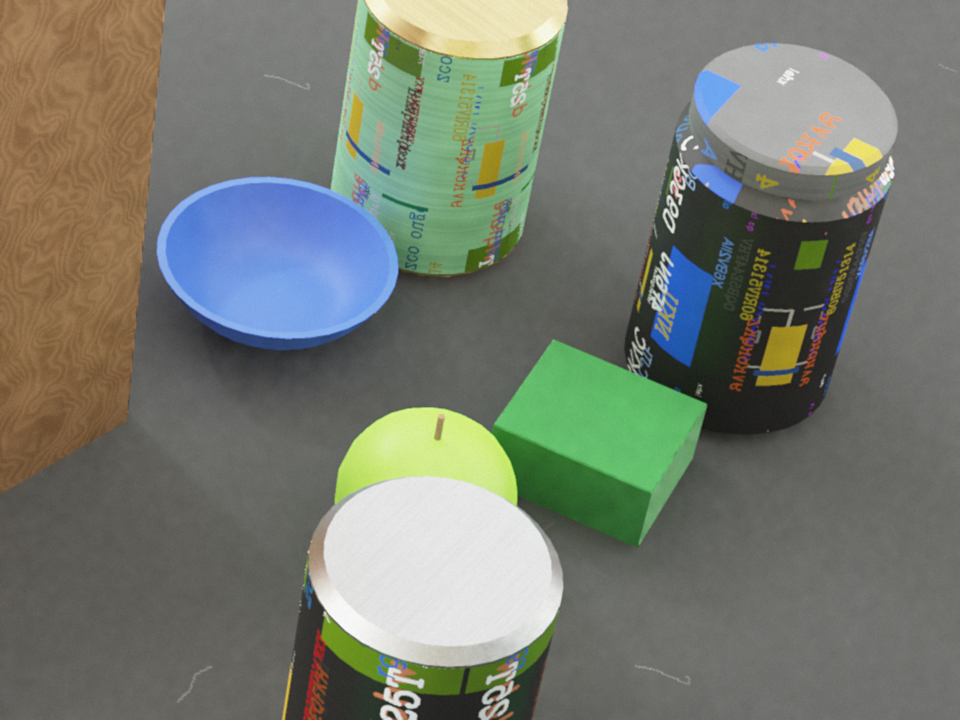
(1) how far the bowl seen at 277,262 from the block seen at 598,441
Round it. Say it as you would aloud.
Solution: fifteen centimetres
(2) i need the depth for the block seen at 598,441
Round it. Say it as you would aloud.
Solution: one hundred three centimetres
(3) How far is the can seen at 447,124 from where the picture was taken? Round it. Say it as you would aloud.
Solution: one hundred seven centimetres
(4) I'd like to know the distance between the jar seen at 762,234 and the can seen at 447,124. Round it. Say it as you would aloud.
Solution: thirteen centimetres
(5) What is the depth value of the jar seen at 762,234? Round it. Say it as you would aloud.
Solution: one hundred two centimetres
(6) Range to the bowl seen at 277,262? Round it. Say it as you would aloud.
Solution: one hundred eleven centimetres
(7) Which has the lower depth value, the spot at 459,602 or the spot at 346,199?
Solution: the spot at 459,602
